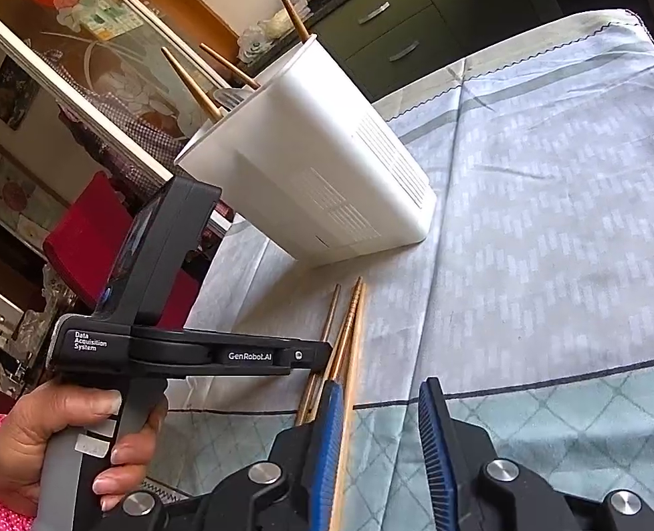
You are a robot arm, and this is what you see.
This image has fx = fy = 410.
### Tell me how far into the scene the holder at (323, 169) sits, measured from the camera. Reply in plain English.
25.9 centimeters from the camera.

### Check: the spot at (244, 400) nearer than 60 centimeters to camera? (yes/no)
yes

### Let me check the distance from the spot at (202, 174) to the spot at (539, 458). Reply in plain English.
28.6 centimeters

### Report the depth value at the tablecloth at (611, 229). Reply in plain English.
Maybe 18.8 centimeters.

### Which of these two is further from the camera: the spot at (539, 458), the spot at (216, 47)? Reply in plain English.
The spot at (216, 47).

### Can you tell how far the spot at (202, 174) is from the camera? Reply in plain English.
About 30.0 centimeters.

### I want to know how far the spot at (340, 53) is from the camera. Reply in plain English.
Its depth is about 160.6 centimeters.

